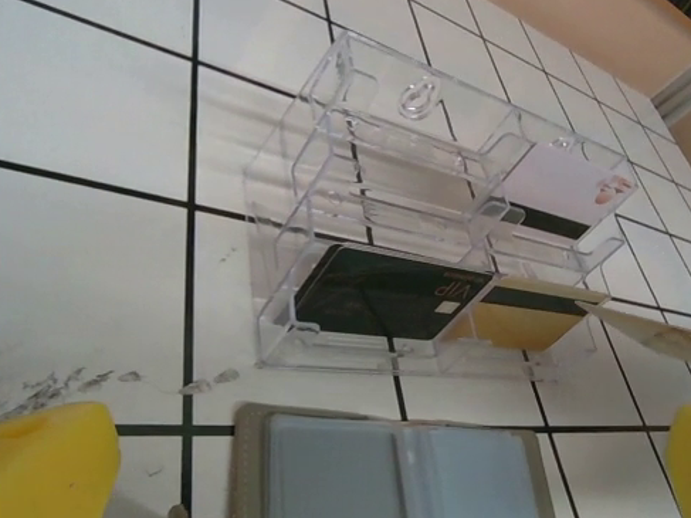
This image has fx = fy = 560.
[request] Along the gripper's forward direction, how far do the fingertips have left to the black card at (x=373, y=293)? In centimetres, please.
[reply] 13.7
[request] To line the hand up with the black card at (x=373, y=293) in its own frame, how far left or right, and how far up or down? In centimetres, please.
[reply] left: 0.7 and down: 6.2
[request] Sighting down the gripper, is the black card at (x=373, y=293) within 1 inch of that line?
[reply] No
